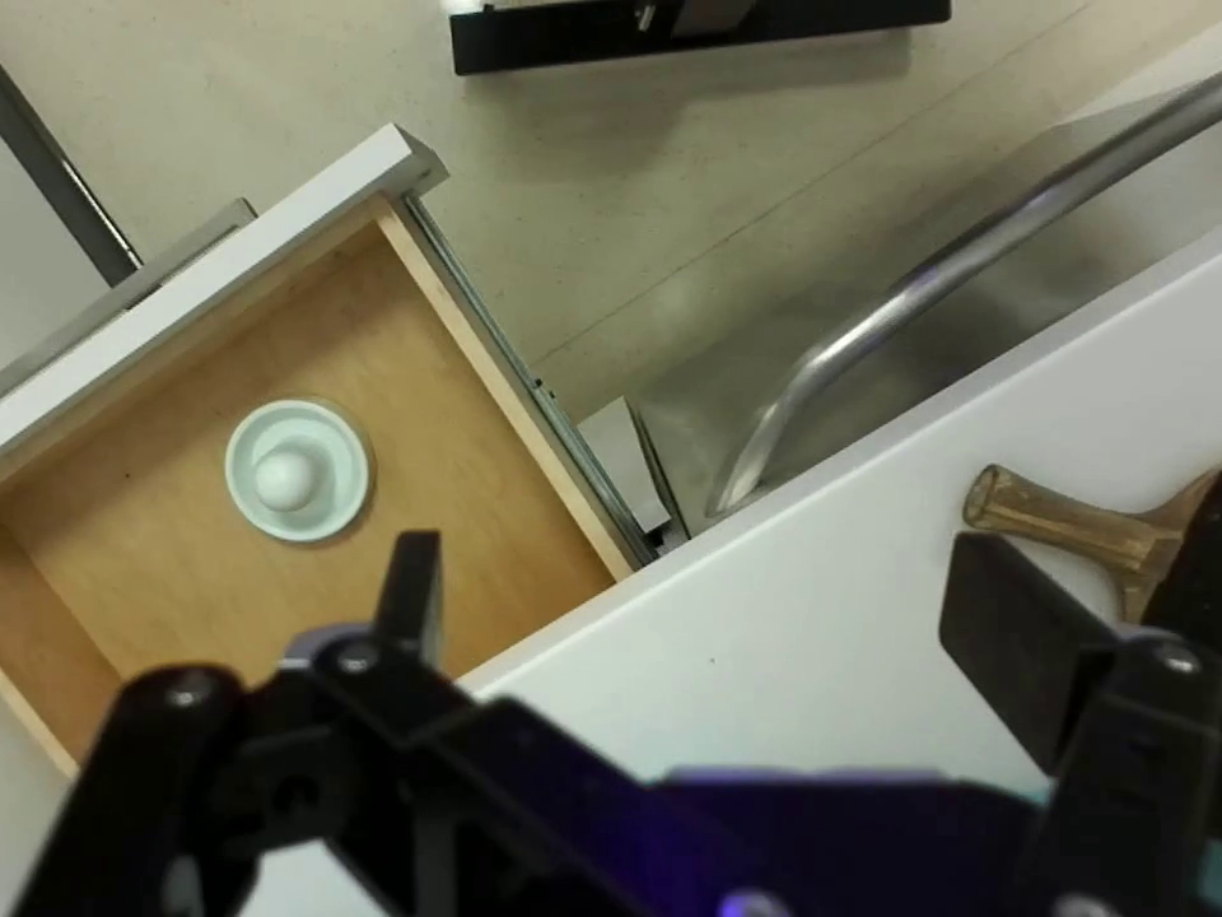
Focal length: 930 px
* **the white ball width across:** 4.3cm.
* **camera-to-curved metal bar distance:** 53.8cm.
